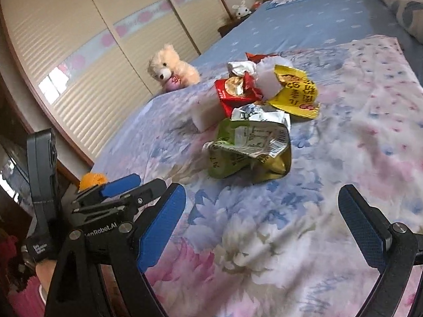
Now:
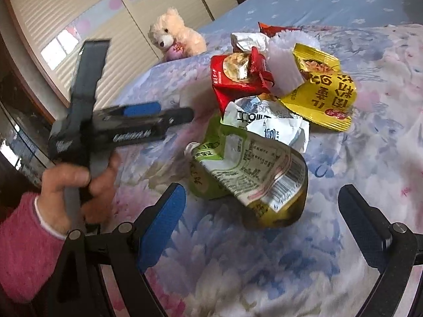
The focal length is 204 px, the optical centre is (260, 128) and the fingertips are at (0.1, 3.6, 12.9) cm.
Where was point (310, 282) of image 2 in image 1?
[305, 210]
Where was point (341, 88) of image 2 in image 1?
[306, 88]
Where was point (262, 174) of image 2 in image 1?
[262, 144]
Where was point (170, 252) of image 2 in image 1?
[198, 220]
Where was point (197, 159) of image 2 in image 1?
[216, 146]
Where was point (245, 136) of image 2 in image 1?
[248, 124]
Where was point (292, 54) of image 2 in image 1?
[273, 72]
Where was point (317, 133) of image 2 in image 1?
[296, 123]
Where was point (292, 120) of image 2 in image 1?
[277, 113]
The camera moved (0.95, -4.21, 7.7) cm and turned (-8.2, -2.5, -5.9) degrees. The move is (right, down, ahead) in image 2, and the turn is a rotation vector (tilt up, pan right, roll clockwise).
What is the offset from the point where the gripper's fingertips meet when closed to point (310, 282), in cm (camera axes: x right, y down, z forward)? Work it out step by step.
Same point in image 1: (305, 210)
Lens distortion: too large to triangulate
Depth ≈ 9.5 cm
Right of the camera ≈ 3.1 cm
Down from the camera ≈ 9.4 cm
Offset = (right, down, depth) − fingertips = (3.1, 9.4, 9.5) − (0.1, 3.6, 12.9) = (3.0, 5.8, -3.4) cm
Between the fingers? no
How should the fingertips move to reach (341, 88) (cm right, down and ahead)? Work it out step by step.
Same point in image 1: (306, 88)
Lens distortion: small
Corrected for the turn = (306, 88) rotated by (8.2, 2.5, 5.9) degrees = (323, 62)
Disparity in y = 62 − 88 = -26 px
Pixels from centre = 62 − 128 = -66 px
Depth = (focal length × move down − pixels from centre × move ahead) / disparity = (204 × (-4.21) − (-66) × 7.7) / (-26) = (-858.84 − (-508.2)) / (-26) = -350.64 / (-26) = 13.5 cm
Right of the camera ≈ 5.8 cm
Down from the camera ≈ -2.9 cm
Offset = (right, down, depth) − fingertips = (5.8, -2.9, 13.5) − (0.1, 3.6, 12.9) = (5.7, -6.5, 0.6) cm
Between the fingers? no
